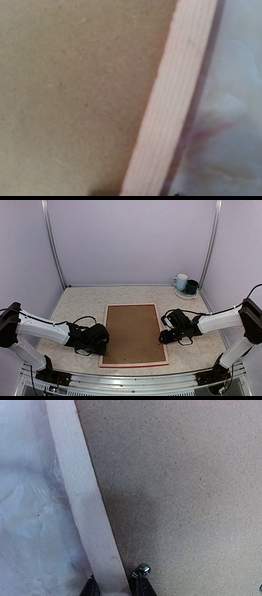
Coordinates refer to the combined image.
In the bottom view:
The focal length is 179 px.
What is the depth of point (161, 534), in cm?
10.3
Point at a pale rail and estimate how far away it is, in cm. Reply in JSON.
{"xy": [79, 487], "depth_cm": 9.5}
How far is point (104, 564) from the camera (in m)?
0.094
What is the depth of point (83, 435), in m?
0.096
